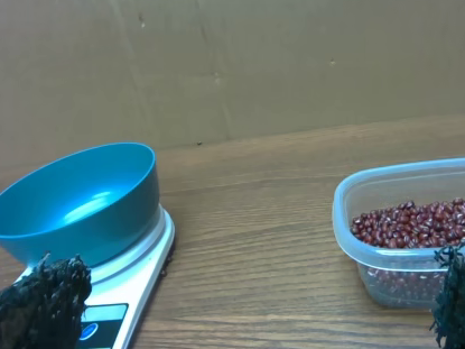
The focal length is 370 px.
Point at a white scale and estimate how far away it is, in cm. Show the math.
Pixel: (126, 276)
Endpoints: (96, 266), (151, 291)
Size in pixels = √((151 − 96)² + (291 − 266)²) = 60 px
True size ≈ 5.7 cm
Distance = focal length × true size ÷ size in pixels = 370 × 5.7 ÷ 60 = 35.1 cm
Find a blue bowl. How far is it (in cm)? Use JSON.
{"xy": [33, 214], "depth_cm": 39.5}
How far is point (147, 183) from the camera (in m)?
0.351
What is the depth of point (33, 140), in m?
0.705
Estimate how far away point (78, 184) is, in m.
0.434
